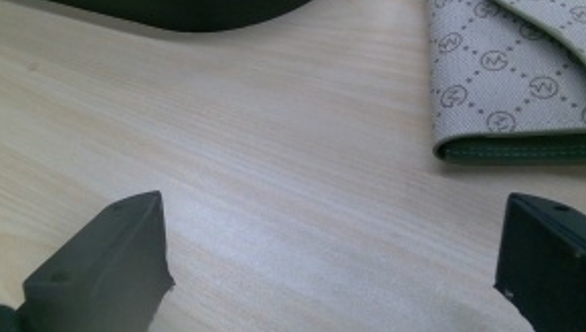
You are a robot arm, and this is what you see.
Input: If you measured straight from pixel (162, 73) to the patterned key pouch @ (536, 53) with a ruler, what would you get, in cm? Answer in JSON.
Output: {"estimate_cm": 15.5}
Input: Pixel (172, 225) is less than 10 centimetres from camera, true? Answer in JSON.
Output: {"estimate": false}
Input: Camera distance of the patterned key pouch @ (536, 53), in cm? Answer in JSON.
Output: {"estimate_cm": 14.6}
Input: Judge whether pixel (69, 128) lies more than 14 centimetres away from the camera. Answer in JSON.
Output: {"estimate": true}
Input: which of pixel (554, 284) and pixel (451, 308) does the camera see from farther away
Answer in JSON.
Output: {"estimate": "pixel (451, 308)"}
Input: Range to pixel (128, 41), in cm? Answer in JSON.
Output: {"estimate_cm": 22.6}
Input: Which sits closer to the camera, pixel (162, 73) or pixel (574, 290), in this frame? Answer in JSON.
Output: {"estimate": "pixel (574, 290)"}
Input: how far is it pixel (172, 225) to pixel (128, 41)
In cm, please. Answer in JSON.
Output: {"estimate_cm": 11.4}
